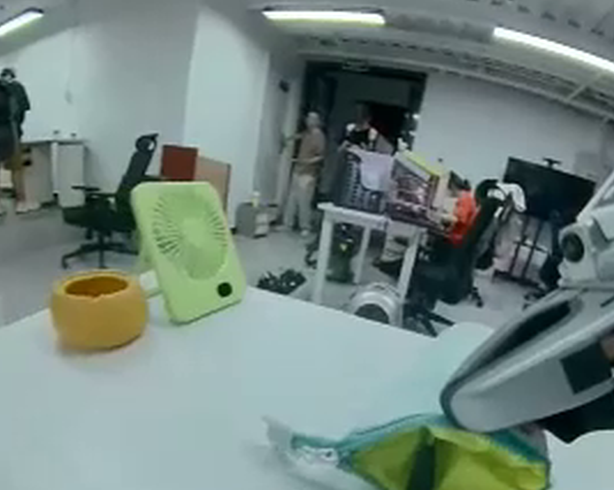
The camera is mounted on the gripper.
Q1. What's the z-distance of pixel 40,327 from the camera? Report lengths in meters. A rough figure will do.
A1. 0.32 meters

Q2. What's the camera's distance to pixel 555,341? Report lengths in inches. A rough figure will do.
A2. 5 inches

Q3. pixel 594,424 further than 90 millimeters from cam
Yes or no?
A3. Yes

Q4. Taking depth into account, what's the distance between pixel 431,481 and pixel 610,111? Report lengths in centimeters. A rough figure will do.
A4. 543 centimeters

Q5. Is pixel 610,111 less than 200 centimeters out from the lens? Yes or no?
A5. No

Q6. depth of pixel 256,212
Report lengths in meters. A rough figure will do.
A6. 4.39 meters

